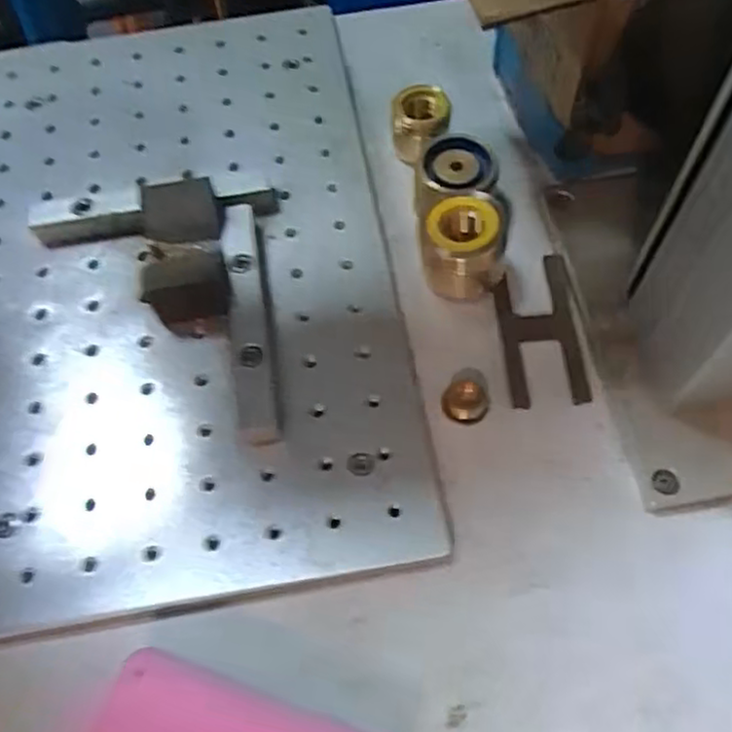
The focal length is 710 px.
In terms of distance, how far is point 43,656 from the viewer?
277 millimetres

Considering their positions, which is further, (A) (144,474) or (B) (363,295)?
(B) (363,295)

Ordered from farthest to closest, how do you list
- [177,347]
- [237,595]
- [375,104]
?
[375,104], [177,347], [237,595]

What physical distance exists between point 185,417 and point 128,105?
0.203 metres

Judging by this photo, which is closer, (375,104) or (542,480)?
(542,480)

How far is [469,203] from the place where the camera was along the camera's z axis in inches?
12.94

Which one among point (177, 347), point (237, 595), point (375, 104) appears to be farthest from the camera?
point (375, 104)

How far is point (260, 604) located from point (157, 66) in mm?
312

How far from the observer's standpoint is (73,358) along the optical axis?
0.331 m

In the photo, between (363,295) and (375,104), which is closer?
(363,295)

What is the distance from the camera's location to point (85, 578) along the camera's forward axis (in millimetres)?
285

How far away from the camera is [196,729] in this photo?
242 millimetres

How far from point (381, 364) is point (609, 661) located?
151mm

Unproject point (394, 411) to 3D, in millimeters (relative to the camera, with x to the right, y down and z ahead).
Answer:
(13, 20, 314)

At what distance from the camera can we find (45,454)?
31.0cm

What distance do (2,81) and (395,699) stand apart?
0.398 meters

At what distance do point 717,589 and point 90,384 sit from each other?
279mm

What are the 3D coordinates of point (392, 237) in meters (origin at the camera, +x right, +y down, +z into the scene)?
(0.014, -0.065, 0.363)

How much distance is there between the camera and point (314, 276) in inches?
13.66

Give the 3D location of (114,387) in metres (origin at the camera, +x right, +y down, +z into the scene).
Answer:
(-0.114, 0.010, 0.323)

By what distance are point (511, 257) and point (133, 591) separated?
23.4 cm

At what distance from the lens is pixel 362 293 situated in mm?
343

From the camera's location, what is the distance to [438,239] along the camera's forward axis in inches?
12.84
